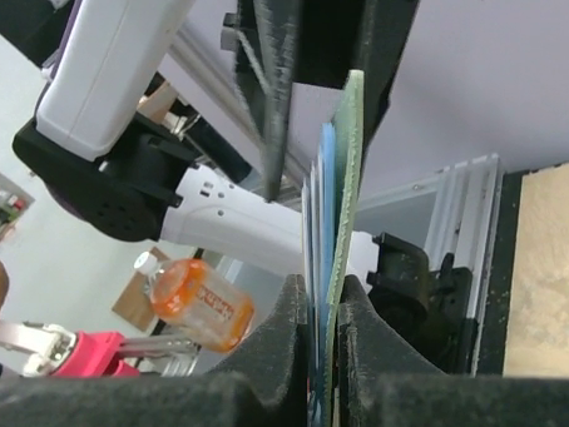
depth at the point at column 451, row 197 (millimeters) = 685
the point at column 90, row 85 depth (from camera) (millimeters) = 353
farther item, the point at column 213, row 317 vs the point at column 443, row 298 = point at column 213, row 317
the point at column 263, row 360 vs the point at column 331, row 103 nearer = point at column 263, row 360
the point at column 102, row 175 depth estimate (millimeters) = 399
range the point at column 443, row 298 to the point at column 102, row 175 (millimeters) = 394
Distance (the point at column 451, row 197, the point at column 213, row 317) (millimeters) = 400
